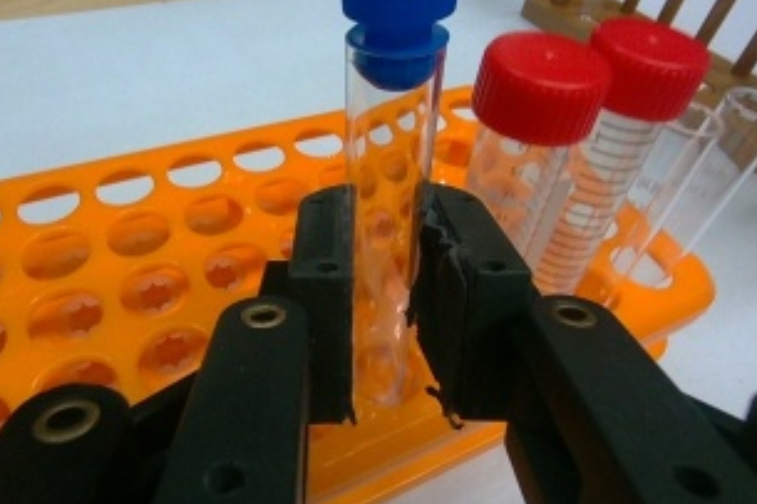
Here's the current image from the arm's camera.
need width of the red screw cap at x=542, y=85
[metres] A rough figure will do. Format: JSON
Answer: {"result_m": 0.02}
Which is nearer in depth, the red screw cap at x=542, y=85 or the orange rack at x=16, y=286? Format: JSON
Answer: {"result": "red screw cap"}
